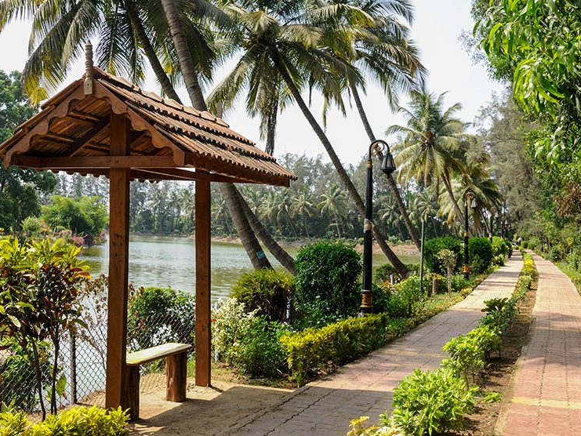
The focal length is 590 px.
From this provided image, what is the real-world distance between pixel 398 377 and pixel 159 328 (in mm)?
3955

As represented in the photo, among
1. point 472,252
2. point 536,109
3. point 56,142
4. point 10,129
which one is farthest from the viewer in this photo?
point 10,129

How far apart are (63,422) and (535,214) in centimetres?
3559

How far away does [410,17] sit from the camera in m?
21.6

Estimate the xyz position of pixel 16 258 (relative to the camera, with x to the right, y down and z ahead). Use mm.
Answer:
(-2282, 337, 4880)

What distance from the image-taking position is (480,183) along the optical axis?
5050 cm

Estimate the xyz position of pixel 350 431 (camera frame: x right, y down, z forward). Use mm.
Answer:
(508, 1799, 4969)

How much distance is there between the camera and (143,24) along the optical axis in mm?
15194

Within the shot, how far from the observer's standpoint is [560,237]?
3686 centimetres

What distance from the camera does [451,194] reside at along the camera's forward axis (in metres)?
39.4

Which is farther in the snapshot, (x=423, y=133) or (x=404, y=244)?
(x=404, y=244)

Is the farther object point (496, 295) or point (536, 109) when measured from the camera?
point (496, 295)

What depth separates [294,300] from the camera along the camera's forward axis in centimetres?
1060

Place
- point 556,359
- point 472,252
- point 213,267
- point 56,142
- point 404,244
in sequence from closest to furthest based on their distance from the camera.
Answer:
point 56,142 → point 556,359 → point 472,252 → point 213,267 → point 404,244

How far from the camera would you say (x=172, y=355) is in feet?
21.2

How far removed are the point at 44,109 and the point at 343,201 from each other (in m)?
69.3

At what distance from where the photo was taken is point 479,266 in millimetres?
28251

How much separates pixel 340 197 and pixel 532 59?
228 ft

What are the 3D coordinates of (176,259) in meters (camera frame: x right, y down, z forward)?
(-7.74, 2.78, 39.70)

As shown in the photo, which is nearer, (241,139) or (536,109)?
(536,109)

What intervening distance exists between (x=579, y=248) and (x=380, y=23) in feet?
63.3

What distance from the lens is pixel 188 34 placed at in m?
14.7

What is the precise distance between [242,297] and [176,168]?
11.8 feet
